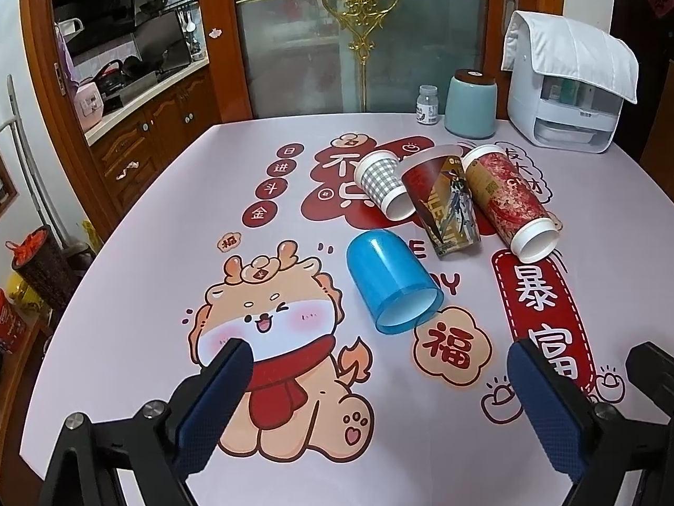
Before I pick it up, is the blue cup located at (400, 296) wider than 5 cm? True or false?
Answer:
true
I'm curious how long the blue cup located at (400, 296) is. In centimeters, please.
Answer:
It's about 11.2 cm long.
How far is the cloth located at (567, 47) from where the picture was taken, in centimeters?
Answer:
Approximately 45.0 cm.
